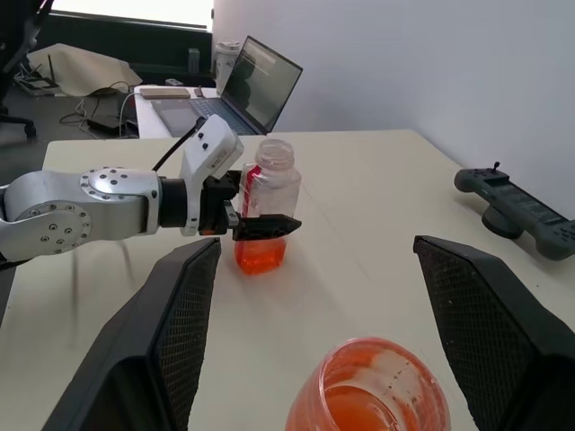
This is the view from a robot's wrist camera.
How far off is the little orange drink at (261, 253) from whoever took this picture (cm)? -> 39.9
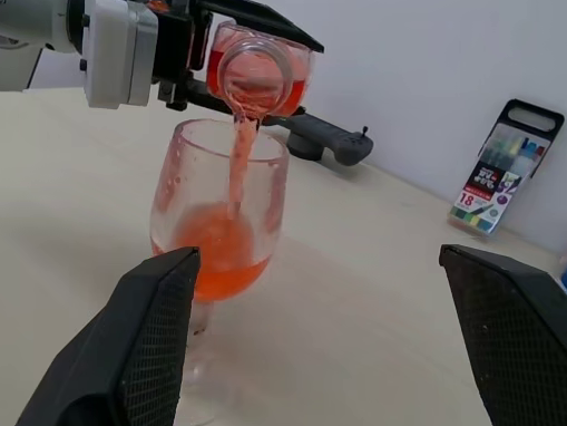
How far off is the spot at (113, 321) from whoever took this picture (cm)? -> 6.7
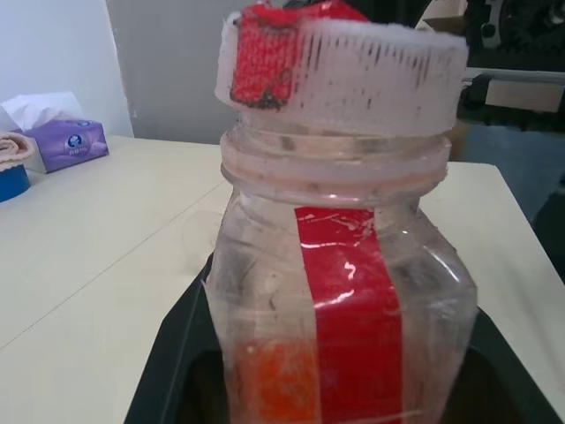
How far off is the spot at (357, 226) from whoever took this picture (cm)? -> 6.3
